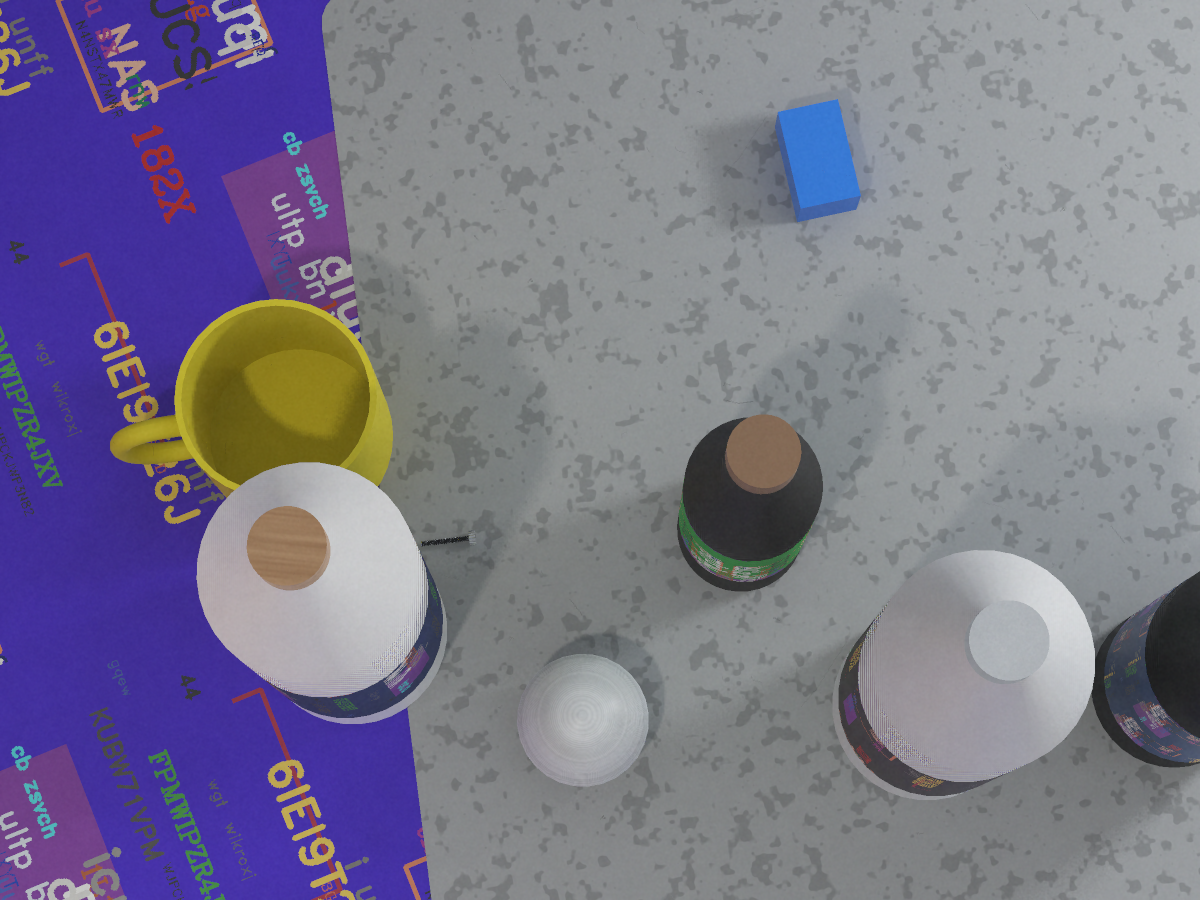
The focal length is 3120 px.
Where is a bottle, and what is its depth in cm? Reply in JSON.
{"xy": [964, 676], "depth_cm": 118.5}
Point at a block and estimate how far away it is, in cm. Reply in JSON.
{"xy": [817, 160], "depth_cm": 147.9}
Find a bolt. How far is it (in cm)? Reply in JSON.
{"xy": [451, 540], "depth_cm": 147.4}
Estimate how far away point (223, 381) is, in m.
1.473
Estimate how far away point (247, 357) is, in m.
1.473
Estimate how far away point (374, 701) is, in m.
1.374
